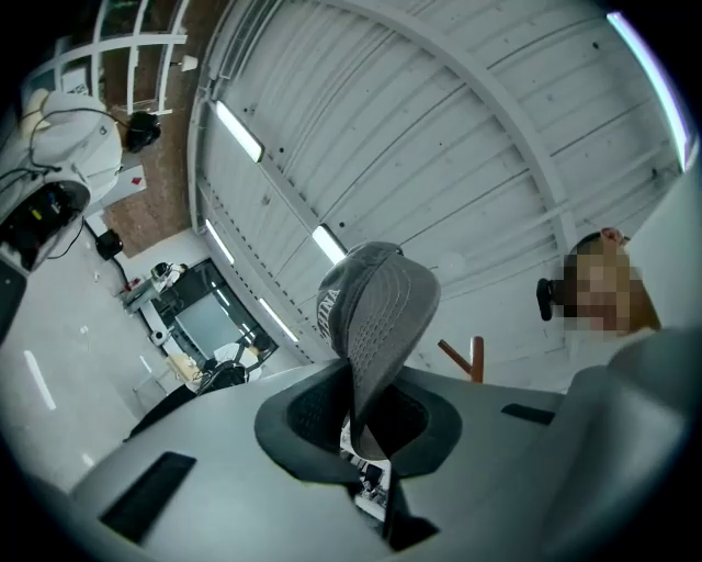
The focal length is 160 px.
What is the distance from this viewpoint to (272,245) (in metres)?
2.620

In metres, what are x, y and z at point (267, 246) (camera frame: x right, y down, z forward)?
(-1.442, -0.597, 2.722)

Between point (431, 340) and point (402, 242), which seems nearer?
point (402, 242)

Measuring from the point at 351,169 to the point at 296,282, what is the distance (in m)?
2.021

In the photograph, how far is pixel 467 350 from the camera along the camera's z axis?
171.3 centimetres

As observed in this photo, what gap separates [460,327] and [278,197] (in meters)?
2.765

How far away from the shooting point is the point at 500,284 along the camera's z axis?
3.891ft

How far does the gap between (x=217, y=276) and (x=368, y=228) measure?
16.248ft

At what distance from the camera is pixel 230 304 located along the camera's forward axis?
13.932 ft

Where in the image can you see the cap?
(378,318)

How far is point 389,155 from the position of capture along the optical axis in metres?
1.148

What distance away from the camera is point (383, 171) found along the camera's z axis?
1.248 meters

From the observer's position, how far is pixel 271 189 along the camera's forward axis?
6.470 feet

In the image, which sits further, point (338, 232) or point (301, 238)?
point (301, 238)

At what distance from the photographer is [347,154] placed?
4.265 ft

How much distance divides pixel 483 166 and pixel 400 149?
0.632m

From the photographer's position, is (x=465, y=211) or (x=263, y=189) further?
(x=263, y=189)

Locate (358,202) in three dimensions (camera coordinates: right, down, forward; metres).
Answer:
(0.086, -0.750, 1.513)
